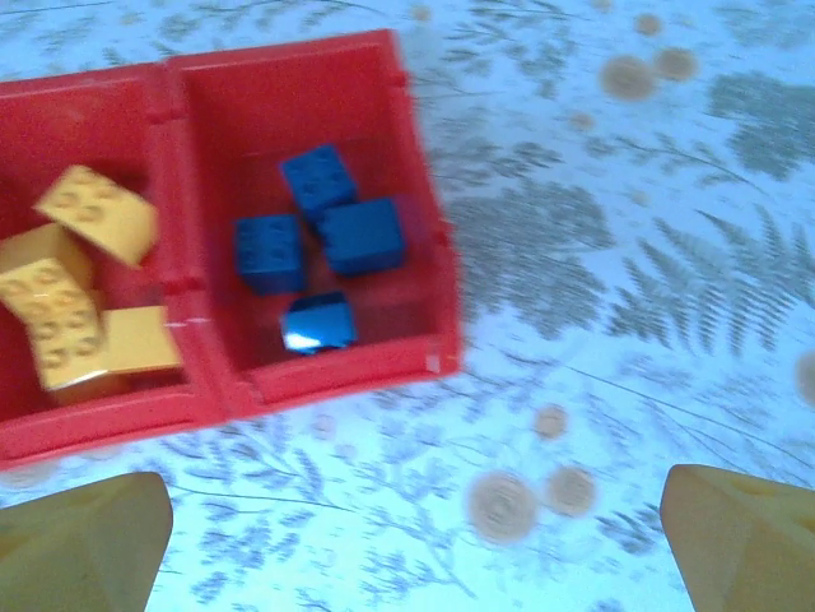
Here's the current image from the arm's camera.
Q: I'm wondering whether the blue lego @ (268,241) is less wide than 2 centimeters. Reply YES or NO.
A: NO
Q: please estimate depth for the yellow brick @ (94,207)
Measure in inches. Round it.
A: 10 inches from the camera.
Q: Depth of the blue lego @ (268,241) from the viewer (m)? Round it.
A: It's 0.27 meters away.
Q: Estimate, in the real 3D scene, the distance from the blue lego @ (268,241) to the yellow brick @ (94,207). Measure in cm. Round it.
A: Somewhere around 9 centimeters.
